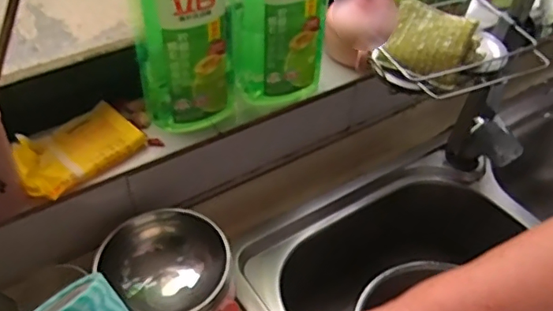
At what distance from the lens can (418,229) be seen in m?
0.86

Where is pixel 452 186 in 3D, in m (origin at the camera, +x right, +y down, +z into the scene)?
(0.260, 0.046, 0.802)

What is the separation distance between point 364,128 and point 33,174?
1.546 feet

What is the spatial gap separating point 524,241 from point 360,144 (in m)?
0.51

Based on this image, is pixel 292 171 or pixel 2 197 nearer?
pixel 2 197

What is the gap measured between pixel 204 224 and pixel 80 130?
18.0cm

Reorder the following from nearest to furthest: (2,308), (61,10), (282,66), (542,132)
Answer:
(2,308), (61,10), (282,66), (542,132)

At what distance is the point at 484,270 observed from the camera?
30.7cm

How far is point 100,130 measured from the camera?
0.62m

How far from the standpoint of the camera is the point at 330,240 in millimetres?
907

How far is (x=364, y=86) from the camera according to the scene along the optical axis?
2.515 ft

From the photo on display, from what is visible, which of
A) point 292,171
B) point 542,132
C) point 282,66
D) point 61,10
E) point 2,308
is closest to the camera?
point 2,308

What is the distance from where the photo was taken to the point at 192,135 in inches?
25.40

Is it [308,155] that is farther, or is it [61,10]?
[308,155]

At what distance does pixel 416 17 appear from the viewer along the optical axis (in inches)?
24.60

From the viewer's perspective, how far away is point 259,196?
2.382 ft

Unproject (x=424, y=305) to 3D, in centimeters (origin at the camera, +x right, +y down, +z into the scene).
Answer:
(8.1, 8.2, 29.6)

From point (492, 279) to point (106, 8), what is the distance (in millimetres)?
505

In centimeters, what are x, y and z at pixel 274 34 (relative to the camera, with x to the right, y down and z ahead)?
(-0.3, -13.9, 61.9)

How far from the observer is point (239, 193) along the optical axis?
2.324 ft

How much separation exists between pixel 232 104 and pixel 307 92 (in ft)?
0.33

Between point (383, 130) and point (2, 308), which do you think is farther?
point (383, 130)

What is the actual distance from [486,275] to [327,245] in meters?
0.61
